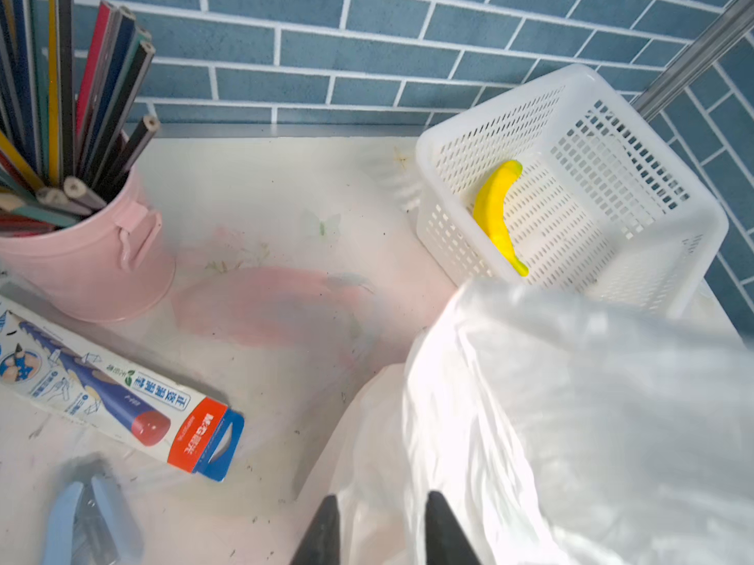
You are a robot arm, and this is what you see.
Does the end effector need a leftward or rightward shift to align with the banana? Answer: right
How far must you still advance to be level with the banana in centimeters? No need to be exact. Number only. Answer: 34
